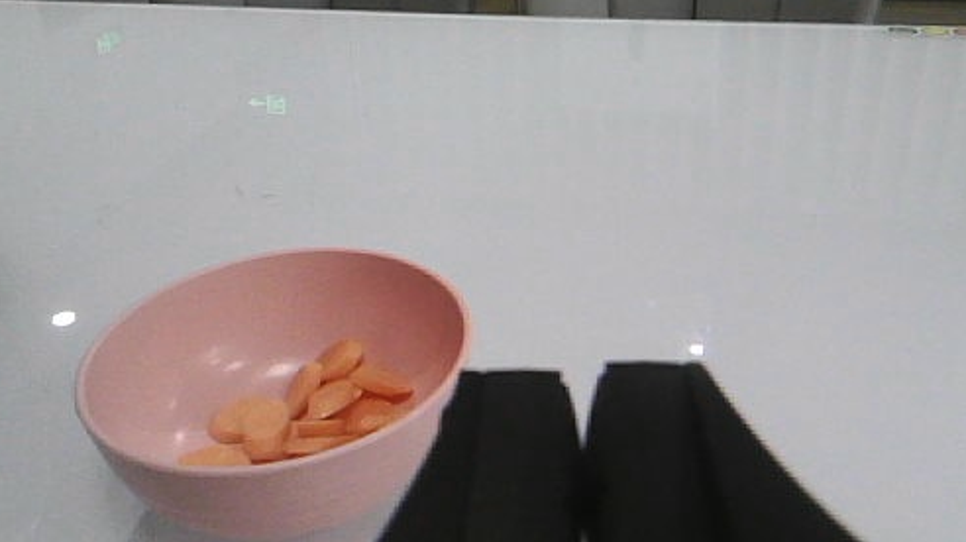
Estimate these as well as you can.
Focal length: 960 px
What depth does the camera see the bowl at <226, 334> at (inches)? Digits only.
15.2
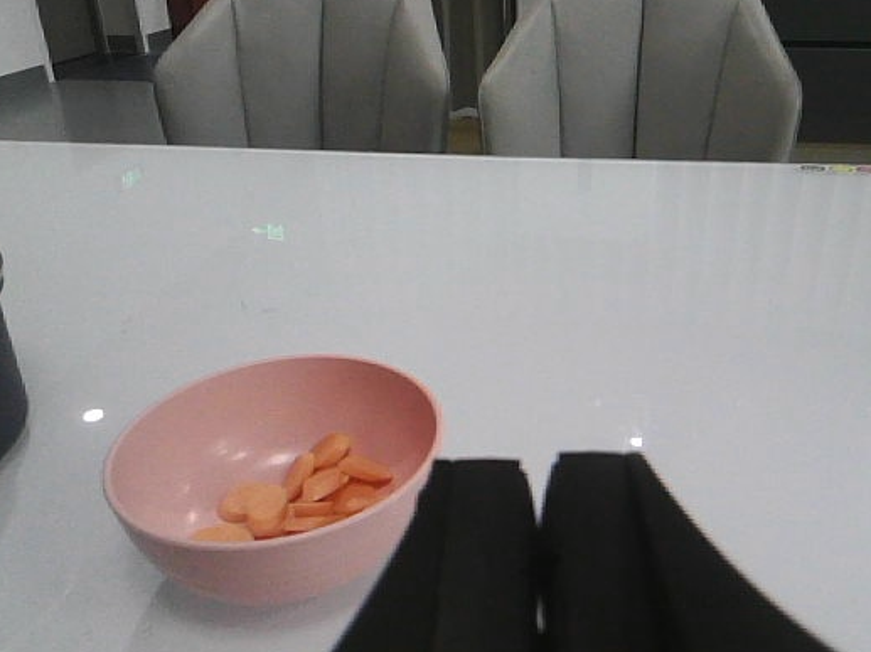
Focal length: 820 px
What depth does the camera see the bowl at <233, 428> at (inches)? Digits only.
15.2
